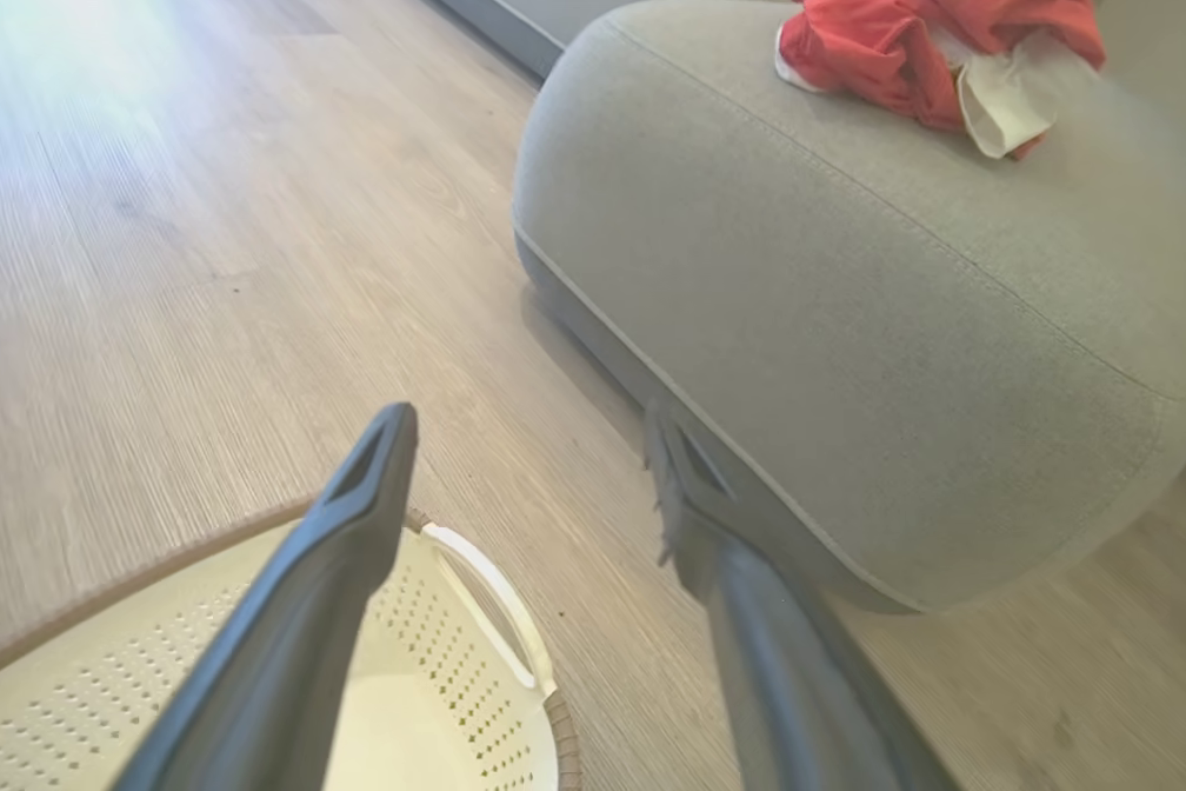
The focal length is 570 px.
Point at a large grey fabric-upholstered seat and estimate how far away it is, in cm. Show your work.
Location: (858, 298)
Edge pixels: (618, 8), (1166, 487)
Size in the image = √((1166 − 618)² + (487 − 8)²) = 728 px
Actual size ≈ 52.5 cm
Distance = focal length × actual size ÷ size in the image = 570 × 52.5 ÷ 728 = 41.1 cm
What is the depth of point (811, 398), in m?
0.430
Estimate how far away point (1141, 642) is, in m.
0.607
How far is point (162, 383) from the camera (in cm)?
53.4
